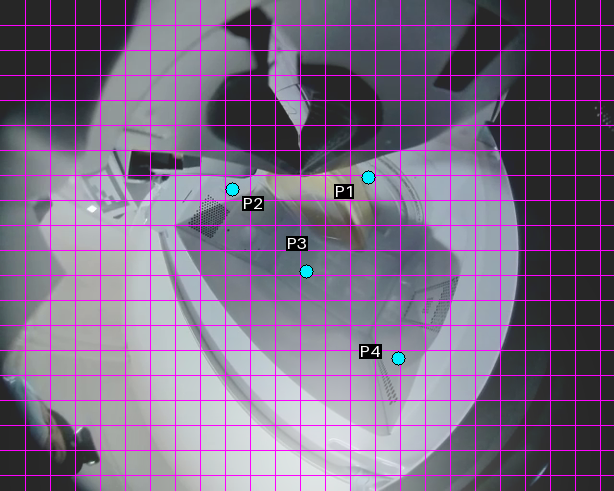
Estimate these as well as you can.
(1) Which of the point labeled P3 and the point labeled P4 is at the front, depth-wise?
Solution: the point labeled P4
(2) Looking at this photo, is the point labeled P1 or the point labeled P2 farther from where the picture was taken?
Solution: the point labeled P2
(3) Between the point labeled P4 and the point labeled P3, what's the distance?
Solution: 28.3 cm
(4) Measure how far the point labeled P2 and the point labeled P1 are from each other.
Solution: 20.3 cm
